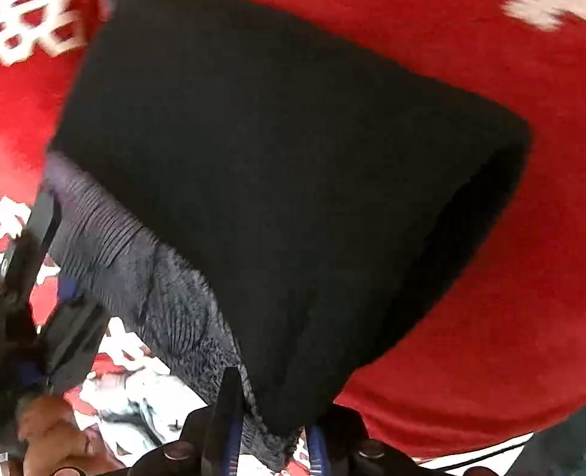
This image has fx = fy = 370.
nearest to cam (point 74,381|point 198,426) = Point 198,426.
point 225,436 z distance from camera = 8.6 centimetres.
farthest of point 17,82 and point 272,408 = Point 17,82.
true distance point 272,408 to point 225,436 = 3.0 centimetres.
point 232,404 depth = 10.1 centimetres.
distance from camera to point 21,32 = 26.6 centimetres.
